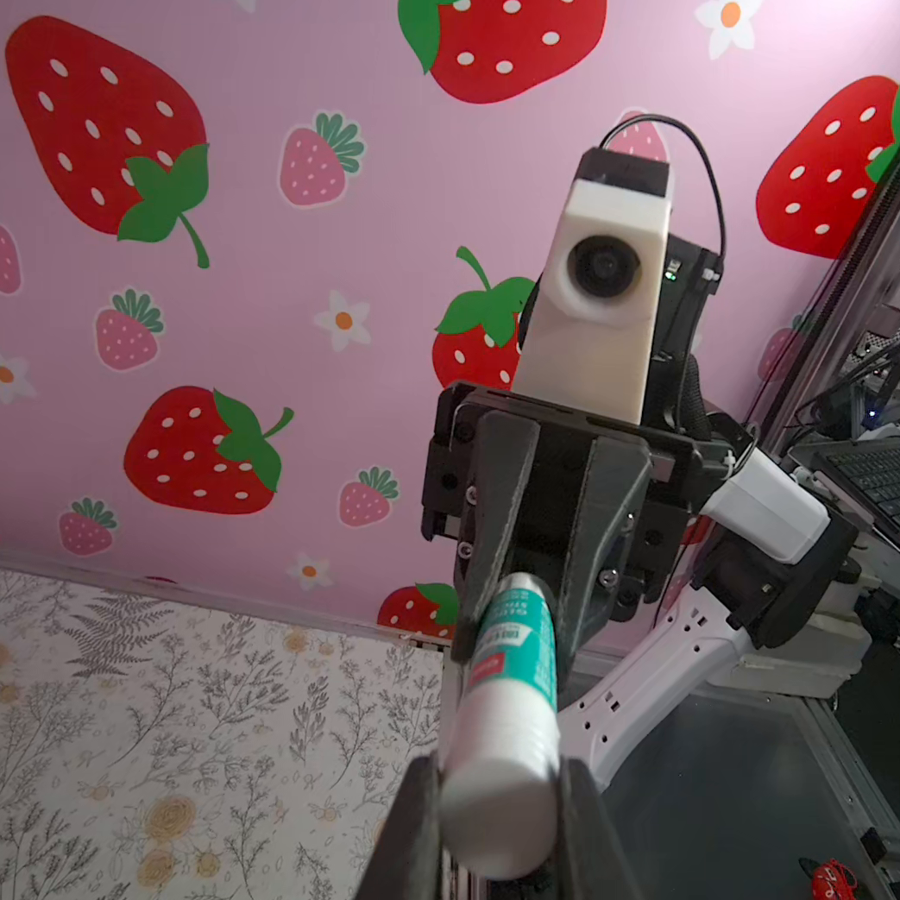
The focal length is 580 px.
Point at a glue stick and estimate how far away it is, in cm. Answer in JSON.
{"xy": [502, 752], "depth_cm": 7.9}
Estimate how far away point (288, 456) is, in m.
0.701
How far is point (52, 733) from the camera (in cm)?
54.3
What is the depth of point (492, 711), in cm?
9.0
